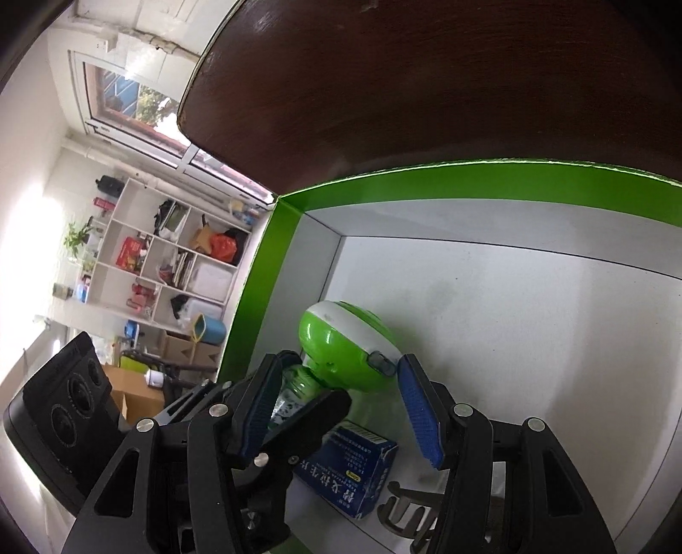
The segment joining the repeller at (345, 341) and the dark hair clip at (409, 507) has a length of 104 mm.
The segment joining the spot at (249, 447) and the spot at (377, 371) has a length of 63 mm.
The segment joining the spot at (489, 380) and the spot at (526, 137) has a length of 114 mm.
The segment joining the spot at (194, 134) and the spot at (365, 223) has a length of 169 mm.
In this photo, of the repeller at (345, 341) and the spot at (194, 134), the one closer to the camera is the repeller at (345, 341).
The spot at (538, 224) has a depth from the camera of 89 mm.
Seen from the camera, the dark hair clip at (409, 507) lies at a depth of 105 mm.
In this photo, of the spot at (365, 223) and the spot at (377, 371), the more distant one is the spot at (365, 223).
